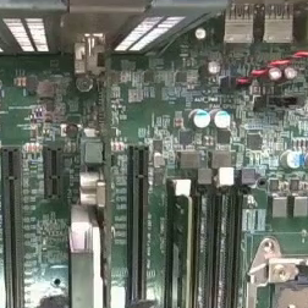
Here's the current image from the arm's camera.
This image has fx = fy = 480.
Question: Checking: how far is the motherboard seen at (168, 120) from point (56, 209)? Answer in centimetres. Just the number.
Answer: 6.9

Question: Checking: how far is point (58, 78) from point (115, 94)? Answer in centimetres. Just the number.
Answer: 2.8

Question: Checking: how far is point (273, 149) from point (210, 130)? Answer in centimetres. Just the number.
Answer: 3.3

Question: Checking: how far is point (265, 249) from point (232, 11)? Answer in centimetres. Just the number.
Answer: 11.7

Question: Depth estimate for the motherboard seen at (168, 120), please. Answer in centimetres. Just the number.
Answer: 23.9

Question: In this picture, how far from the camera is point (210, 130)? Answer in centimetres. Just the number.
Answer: 24.3

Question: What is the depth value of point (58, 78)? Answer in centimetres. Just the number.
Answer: 22.7

